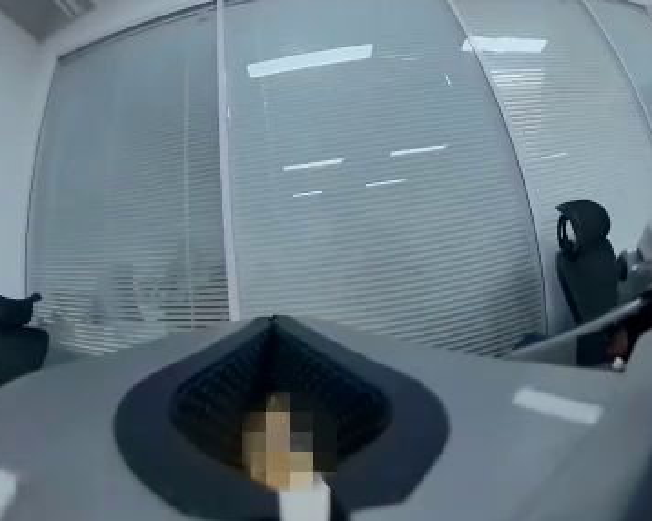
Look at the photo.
Input: I want to know how far the spot at column 509, row 26 is from the spot at column 359, row 82. Measure in inches.
Output: 33.9 inches
Input: Less than 15 inches from the camera: is that where the spot at column 312, row 179 is? Reply YES or NO.
Output: NO
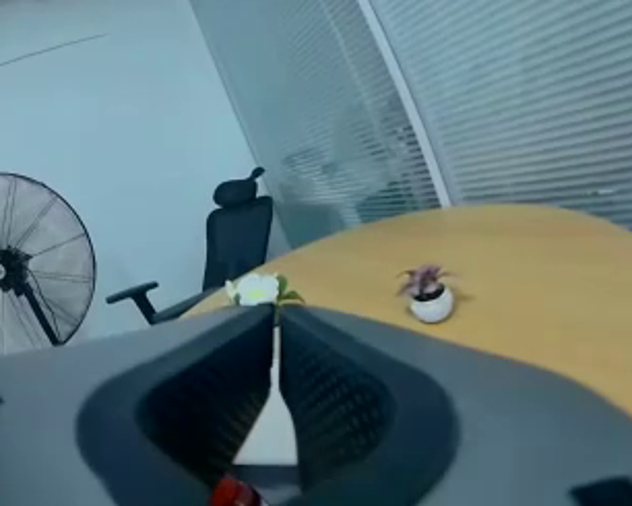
Input: I want to know how far the spot at column 535, row 294 is from the spot at column 195, row 65. Measure in inches.
Output: 74.8 inches
Input: Less than 40 inches from the camera: is that where the spot at column 195, row 65 is? Reply YES or NO.
Output: NO
